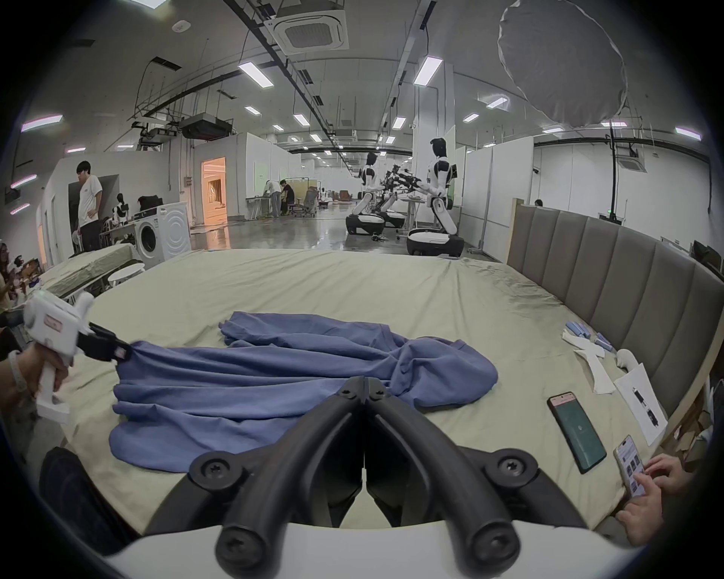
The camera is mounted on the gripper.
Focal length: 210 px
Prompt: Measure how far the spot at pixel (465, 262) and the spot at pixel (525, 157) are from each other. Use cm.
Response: 223.7

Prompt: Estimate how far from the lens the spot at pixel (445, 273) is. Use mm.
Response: 825

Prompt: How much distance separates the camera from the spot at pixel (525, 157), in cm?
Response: 178.4

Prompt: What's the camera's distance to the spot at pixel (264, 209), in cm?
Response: 688.8

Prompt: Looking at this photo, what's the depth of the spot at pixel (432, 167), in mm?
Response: 2230

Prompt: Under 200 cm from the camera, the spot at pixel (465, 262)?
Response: yes

